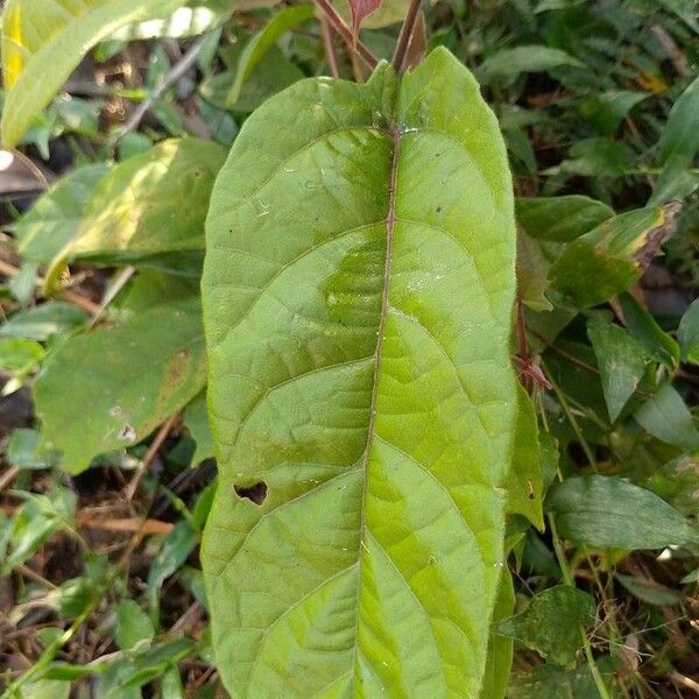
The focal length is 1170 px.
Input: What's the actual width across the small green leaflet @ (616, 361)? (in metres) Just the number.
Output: 0.019
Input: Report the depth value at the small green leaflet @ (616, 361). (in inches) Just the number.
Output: 18.0
